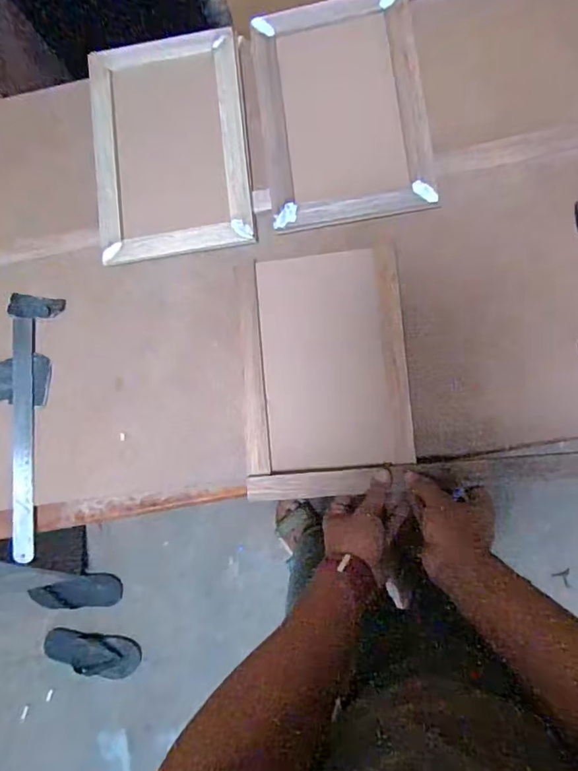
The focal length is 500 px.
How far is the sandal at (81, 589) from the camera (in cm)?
140.9
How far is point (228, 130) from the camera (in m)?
0.67
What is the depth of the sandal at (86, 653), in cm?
140.2
